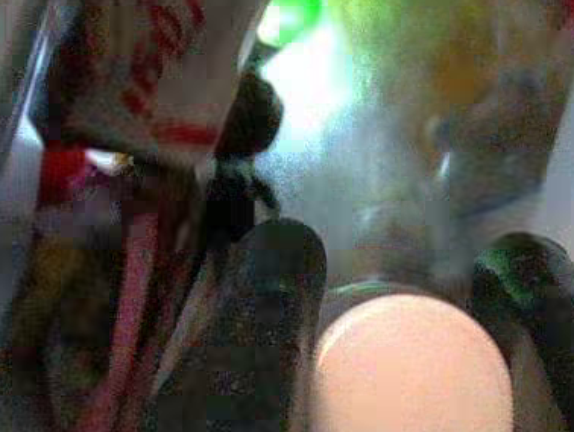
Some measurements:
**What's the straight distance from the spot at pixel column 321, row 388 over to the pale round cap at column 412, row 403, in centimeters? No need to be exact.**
1

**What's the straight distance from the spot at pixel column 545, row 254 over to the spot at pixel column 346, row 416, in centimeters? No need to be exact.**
4

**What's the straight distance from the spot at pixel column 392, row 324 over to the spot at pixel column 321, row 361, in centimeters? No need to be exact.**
1

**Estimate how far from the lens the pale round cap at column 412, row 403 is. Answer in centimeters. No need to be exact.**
7

